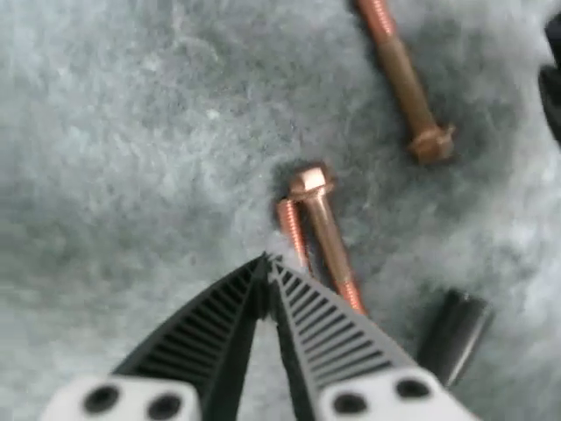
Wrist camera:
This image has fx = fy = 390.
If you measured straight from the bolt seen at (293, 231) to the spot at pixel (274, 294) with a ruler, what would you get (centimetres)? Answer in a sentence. My estimate is 4.2 centimetres.
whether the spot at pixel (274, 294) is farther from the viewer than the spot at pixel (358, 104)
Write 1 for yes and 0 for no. 0
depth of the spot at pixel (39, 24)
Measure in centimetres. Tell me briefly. About 15.1 centimetres from the camera.
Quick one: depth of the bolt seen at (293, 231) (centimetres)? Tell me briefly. Somewhere near 15.5 centimetres.
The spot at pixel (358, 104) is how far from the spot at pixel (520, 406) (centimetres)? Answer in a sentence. It comes to 14.3 centimetres.
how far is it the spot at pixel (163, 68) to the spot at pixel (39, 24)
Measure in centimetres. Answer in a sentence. It comes to 5.0 centimetres.
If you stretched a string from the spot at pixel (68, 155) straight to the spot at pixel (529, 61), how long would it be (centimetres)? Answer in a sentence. I get 18.1 centimetres.
